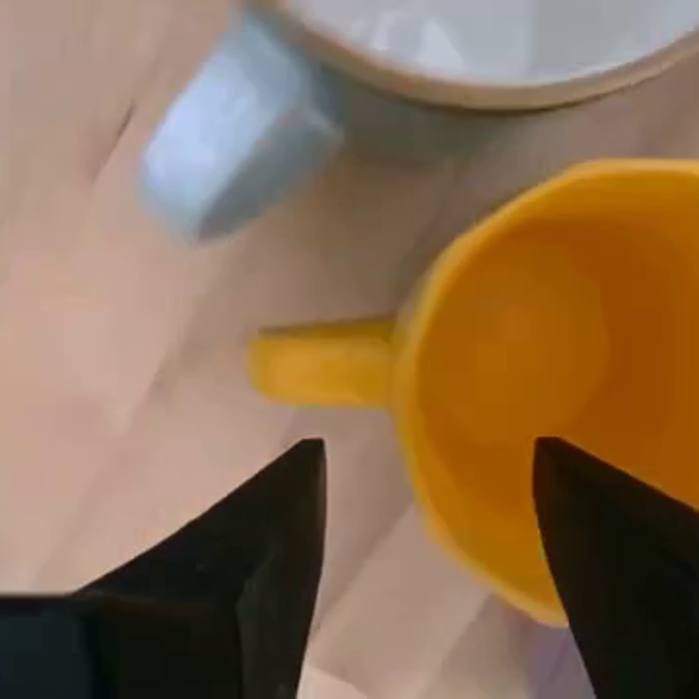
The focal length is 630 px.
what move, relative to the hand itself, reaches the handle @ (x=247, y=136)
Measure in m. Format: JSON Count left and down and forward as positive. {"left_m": 0.03, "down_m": -0.05, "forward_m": 0.00}
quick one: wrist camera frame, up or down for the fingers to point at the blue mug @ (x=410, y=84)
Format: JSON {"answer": "up"}
